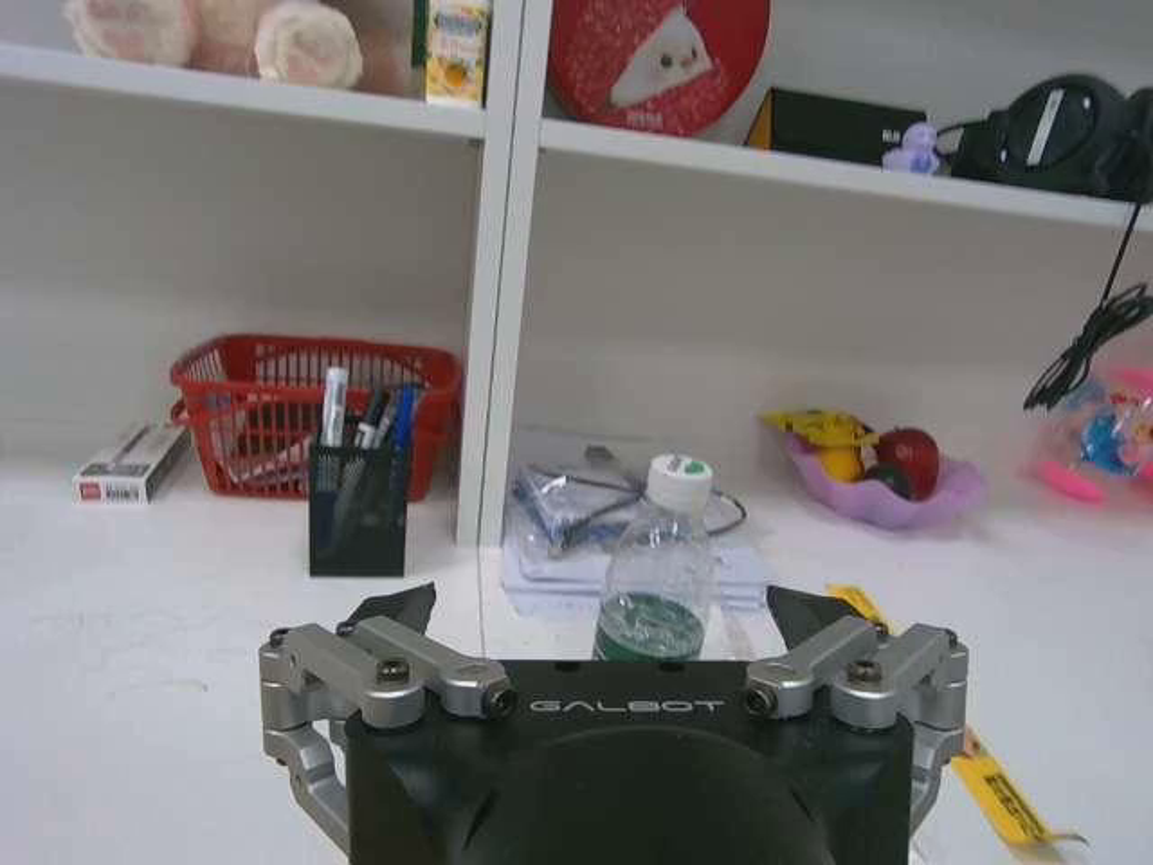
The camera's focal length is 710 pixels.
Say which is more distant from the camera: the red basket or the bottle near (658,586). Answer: the red basket
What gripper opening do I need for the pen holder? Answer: 7.1 cm
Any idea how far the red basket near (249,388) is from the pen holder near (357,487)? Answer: 14.9 cm
